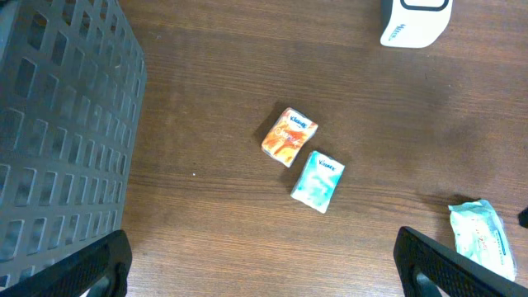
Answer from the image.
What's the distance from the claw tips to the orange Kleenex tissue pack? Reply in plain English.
The fingertips are 12.3 inches from the orange Kleenex tissue pack.
